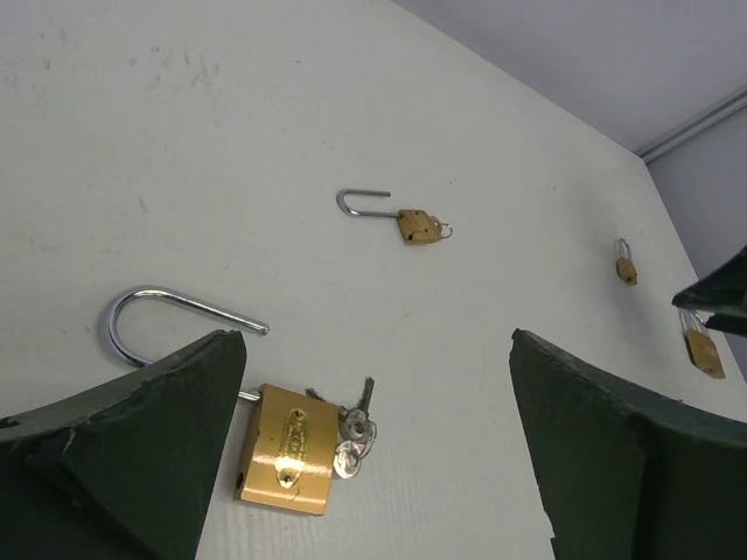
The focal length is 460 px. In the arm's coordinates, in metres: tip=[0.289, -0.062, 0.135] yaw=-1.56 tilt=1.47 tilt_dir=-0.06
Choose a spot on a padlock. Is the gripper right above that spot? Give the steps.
Padlock: at (292, 434)
Spot straight below the gripper: (252, 414)
Error right in the image ≈ 0.021 m
Error up in the image ≈ -0.007 m
Image right, in the arm's axes = (cos(yaw), sin(yaw)) = (cos(-1.56), sin(-1.56)) = (0.011, -1.000)
Image up, in the arm's axes = (-sin(yaw), cos(yaw)) = (1.000, 0.011)
Move = error right × image right + error up × image up = 0.021 × (0.011, -1.000) + (-0.007) × (1.000, 0.011) = (-0.007, -0.021) m
Goal = tip + move = (0.289, -0.062) + (-0.007, -0.021) = (0.282, -0.083) m
Distance to move = √((-0.007)² + (-0.021)²) = 0.022 m
Lined up (within 0.02 m)? 0.022 ≥ 0.02, so no
